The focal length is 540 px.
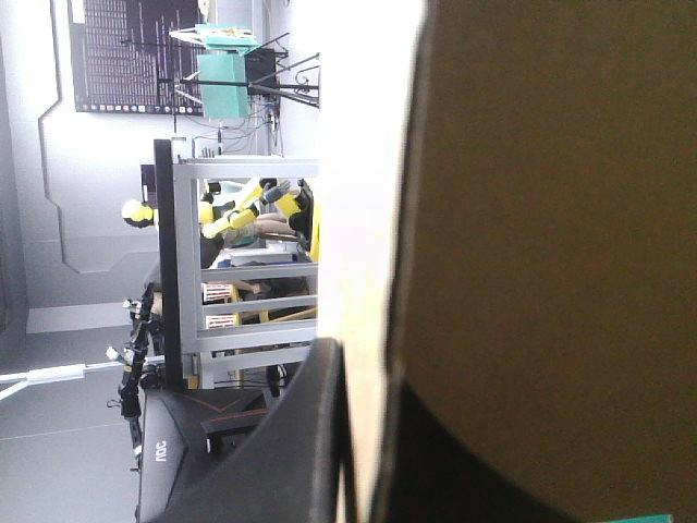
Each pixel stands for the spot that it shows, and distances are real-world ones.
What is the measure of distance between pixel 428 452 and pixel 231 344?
170.2 centimetres

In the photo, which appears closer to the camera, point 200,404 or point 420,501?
point 420,501

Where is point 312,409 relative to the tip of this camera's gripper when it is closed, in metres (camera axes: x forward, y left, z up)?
(-0.035, 0.007, 0.004)

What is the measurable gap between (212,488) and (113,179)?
512.4 centimetres

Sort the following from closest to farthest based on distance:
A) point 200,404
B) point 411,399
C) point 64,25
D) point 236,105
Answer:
1. point 411,399
2. point 200,404
3. point 236,105
4. point 64,25

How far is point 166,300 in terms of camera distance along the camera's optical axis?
1551 millimetres

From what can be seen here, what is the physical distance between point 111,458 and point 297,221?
1.895 m

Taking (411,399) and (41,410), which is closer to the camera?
(411,399)

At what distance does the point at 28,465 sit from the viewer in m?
3.316

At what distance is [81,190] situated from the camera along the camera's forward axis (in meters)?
4.735

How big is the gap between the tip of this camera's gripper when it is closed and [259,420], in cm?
138.9

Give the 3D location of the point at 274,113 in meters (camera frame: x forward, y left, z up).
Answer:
(4.688, 0.603, 1.052)

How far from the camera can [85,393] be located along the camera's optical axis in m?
3.876

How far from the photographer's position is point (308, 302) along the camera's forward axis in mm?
2533

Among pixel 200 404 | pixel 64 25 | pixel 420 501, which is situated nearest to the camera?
pixel 420 501

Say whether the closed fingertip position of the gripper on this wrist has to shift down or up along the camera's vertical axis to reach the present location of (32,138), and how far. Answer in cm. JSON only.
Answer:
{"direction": "up", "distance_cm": 84.0}

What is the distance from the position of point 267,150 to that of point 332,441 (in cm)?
488.5

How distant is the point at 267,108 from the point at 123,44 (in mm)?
1264

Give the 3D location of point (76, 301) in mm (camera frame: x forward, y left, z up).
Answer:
(5000, 2461, -615)

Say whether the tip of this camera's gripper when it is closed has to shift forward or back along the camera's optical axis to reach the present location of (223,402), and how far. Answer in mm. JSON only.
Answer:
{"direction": "forward", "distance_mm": 1410}

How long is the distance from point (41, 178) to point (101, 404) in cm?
210.9

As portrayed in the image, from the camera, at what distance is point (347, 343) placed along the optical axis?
11.0 cm

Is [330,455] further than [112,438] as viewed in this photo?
No

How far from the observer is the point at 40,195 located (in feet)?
15.477

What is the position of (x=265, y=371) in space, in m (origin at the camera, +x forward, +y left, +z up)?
(1.959, 0.287, -0.496)

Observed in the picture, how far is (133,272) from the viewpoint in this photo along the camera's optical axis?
16.430ft

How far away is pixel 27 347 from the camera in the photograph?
4496 millimetres
